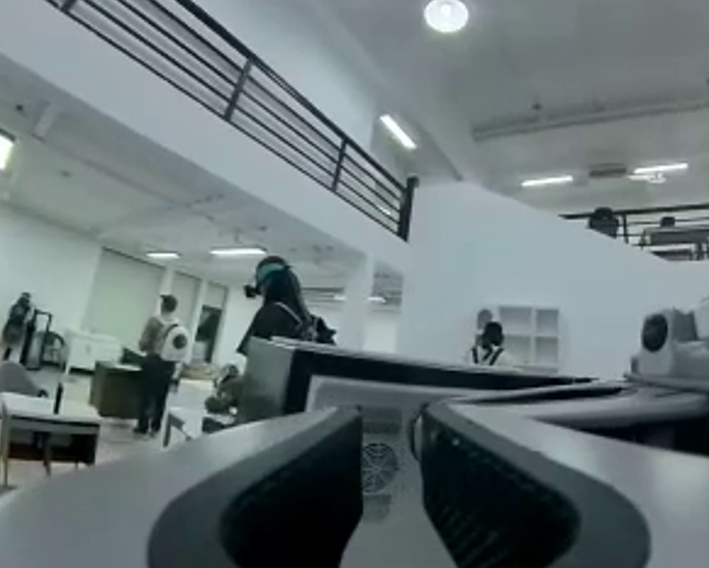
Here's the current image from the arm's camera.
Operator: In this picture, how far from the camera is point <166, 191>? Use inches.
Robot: approximately 144.6 in
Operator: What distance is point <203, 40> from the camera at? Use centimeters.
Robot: approximately 257.7 cm
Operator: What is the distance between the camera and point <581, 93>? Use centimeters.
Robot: approximately 481.1 cm
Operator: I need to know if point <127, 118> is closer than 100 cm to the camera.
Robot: nope
